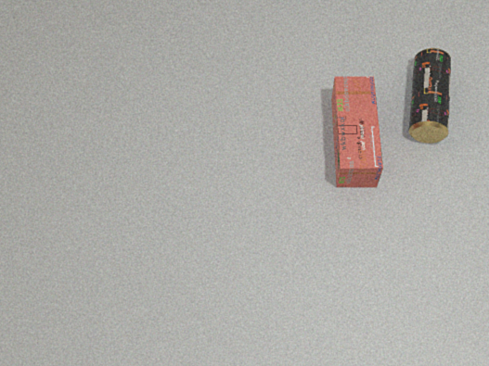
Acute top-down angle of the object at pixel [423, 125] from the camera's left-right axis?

79 degrees

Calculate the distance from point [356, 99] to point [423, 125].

10cm

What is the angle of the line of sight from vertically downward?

26 degrees

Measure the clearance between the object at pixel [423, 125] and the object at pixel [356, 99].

5cm

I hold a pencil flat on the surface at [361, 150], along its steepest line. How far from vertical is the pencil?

90 degrees

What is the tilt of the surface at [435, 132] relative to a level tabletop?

90 degrees

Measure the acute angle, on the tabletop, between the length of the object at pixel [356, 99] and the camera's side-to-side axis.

89 degrees

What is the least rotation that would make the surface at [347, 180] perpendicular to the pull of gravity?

90 degrees

